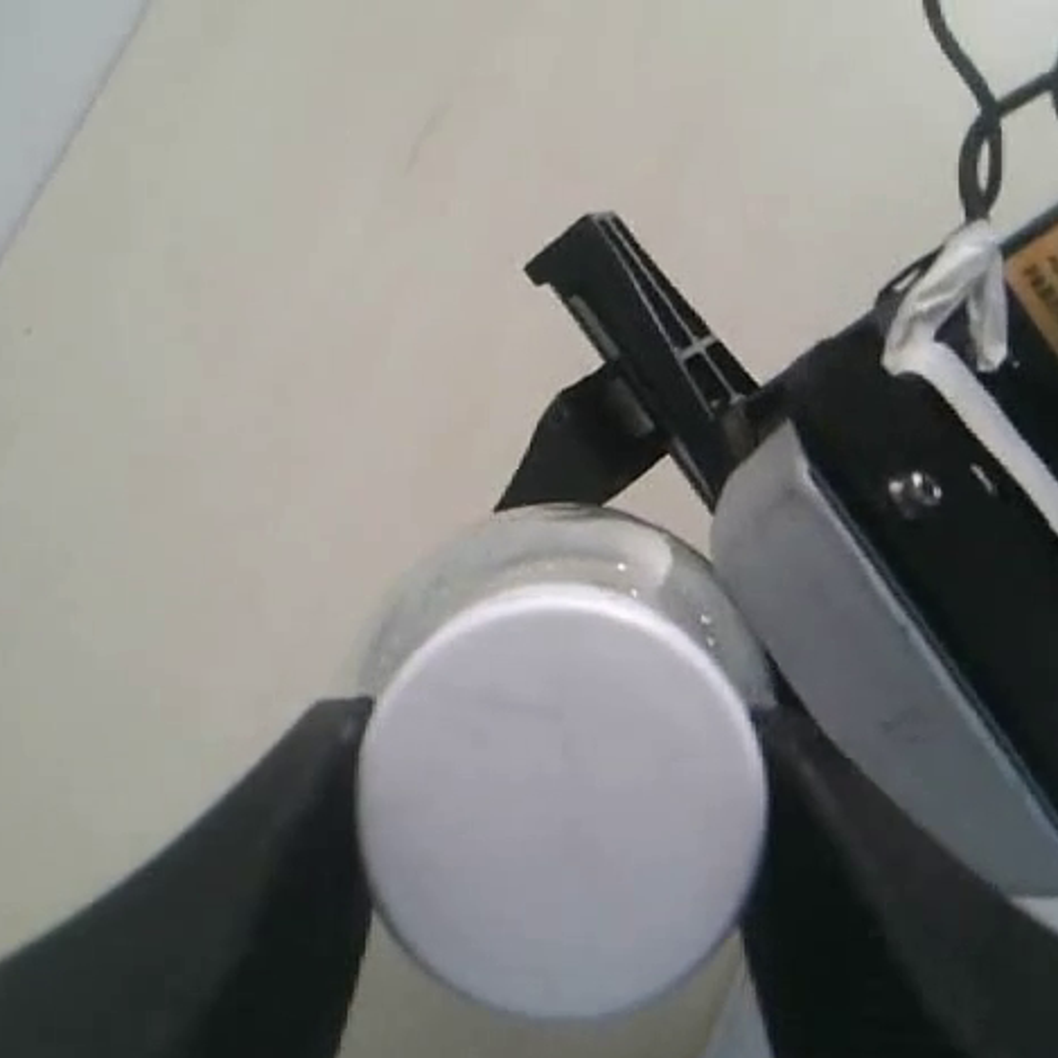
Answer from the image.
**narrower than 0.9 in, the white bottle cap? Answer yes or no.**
no

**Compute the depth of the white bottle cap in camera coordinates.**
The scene depth at the white bottle cap is 3.8 in.

